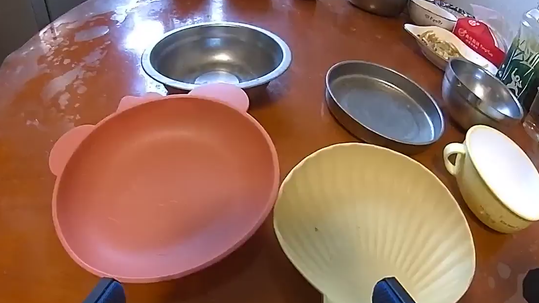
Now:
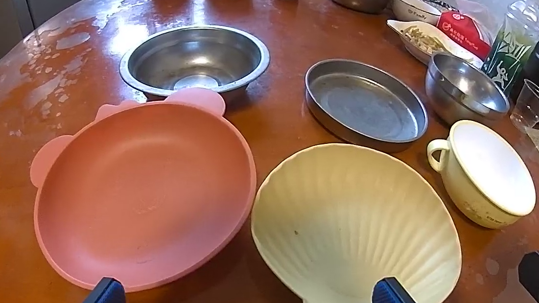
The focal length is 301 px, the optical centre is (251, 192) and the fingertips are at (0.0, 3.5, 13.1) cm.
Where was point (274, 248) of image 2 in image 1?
[295, 244]
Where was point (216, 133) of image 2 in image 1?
[240, 128]
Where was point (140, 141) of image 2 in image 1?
[163, 134]
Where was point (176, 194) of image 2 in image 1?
[199, 187]
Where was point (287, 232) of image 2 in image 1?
[307, 229]
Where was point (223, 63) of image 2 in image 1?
[244, 60]
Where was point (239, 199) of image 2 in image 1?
[262, 194]
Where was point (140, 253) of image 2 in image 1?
[160, 245]
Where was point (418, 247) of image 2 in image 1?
[434, 248]
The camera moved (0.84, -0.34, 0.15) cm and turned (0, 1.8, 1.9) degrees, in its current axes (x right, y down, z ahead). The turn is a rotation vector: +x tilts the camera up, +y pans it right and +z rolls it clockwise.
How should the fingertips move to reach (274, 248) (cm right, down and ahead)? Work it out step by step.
Match in image 1: (295, 244)
Lens distortion: small
With the camera's turn undone = (295, 244) rotated by (0, -1.8, -1.9) degrees = (287, 242)
Parallax in x = 287 - 274 = 13 px
Pixels from centre = 287 - 251 = 36 px
Depth = (focal length · move right - pixels from centre · move ahead) / parallax = (301 · 0.84 - 36 · 0.15) / 13 = (252.84 - 5.4) / 13 = 247.44 / 13 = 19.0 cm
Right of the camera = (x - centre x) · depth / focal length = (274 - 251) · 19.0 / 301 = 1.5 cm
Down from the camera = (y - centre y) · depth / focal length = (248 - 192) · 19.0 / 301 = 3.5 cm
Offset = (right, down, depth) - fingertips = (1.5, 3.5, 19.0) - (0.0, 3.5, 13.1) = (1.5, 0.0, 5.9) cm
If I closed now, would that point be between the fingertips? no
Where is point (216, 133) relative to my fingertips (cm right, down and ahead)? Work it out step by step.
Match in image 1: (240, 128)
Lens distortion: small
With the camera's turn undone = (240, 128) rotated by (0, -1.8, -1.9) degrees = (228, 128)
Parallax in x = 228 - 216 = 12 px
Pixels from centre = 228 - 251 = -23 px
Depth = (focal length · move right - pixels from centre · move ahead) / parallax = (301 · 0.84 - (-23) · 0.15) / 12 = (252.84 - (-3.45)) / 12 = 256.29 / 12 = 21.4 cm
Right of the camera = (x - centre x) · depth / focal length = (216 - 251) · 21.4 / 301 = -2.5 cm
Down from the camera = (y - centre y) · depth / focal length = (133 - 192) · 21.4 / 301 = -4.2 cm
Offset = (right, down, depth) - fingertips = (-2.5, -4.2, 21.4) - (0.0, 3.5, 13.1) = (-2.5, -7.7, 8.3) cm
If I closed now, would that point be between the fingertips? no
